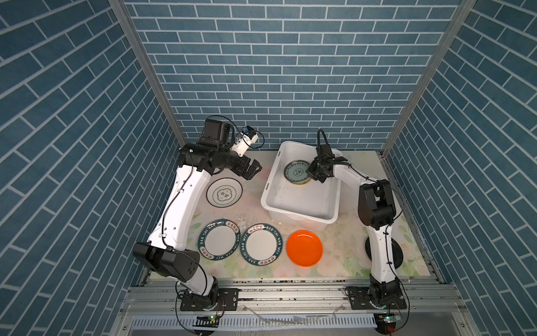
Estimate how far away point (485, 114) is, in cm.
66.3
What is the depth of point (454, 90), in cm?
78.0
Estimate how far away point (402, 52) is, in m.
0.852
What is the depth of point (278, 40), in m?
0.809
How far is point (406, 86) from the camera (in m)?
0.961
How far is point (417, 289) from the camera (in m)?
0.784
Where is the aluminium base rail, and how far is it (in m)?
(264, 304), 0.742 m
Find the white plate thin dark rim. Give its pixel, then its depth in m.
(225, 192), 1.048 m
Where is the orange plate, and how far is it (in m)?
(304, 247), 0.870 m
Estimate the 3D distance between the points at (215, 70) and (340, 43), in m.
0.530
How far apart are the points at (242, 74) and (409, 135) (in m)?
0.877
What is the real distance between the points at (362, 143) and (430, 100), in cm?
39.5
